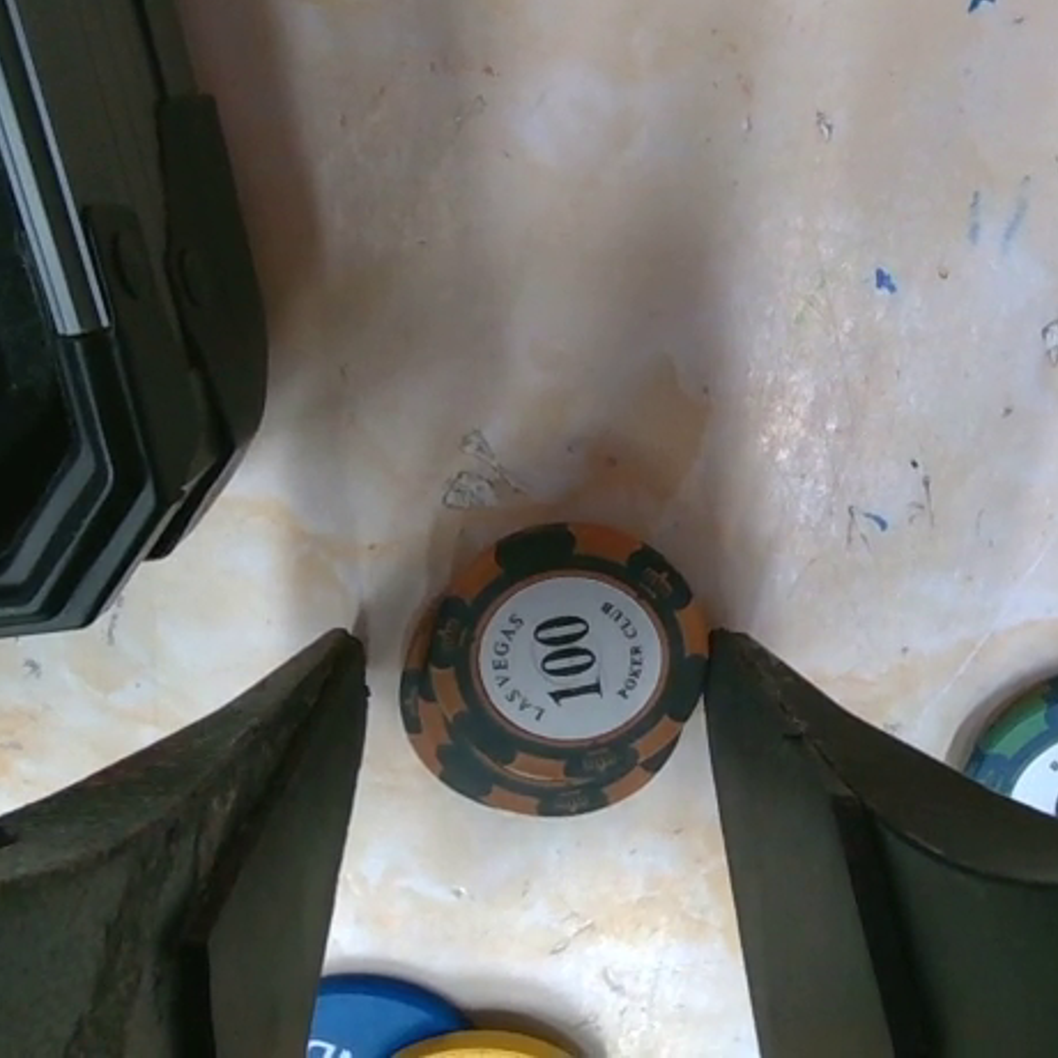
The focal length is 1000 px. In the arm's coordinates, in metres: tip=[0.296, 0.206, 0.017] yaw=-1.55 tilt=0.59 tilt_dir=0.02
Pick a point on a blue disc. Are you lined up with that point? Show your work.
Blue disc: pixel (380, 1013)
Where the gripper would land: (540, 649)
Gap right in the picture ≈ -0.027 m
Gap up in the picture ≈ -0.069 m
Picture right, in the arm's axes = (cos(yaw), sin(yaw)) = (cos(-1.55), sin(-1.55)) = (0.021, -1.000)
Picture up, in the arm's axes = (-sin(yaw), cos(yaw)) = (1.000, 0.021)
Move = gap right × picture right + gap up × picture up = -0.027 × (0.021, -1.000) + (-0.069) × (1.000, 0.021) = (-0.070, 0.026) m
New position = tip + move = (0.296, 0.206) + (-0.070, 0.026) = (0.226, 0.232) m
Distance to move = √((-0.070)² + 0.026²) = 0.075 m
Lined up (within 0.02 m)? 0.075 ≥ 0.02, so no
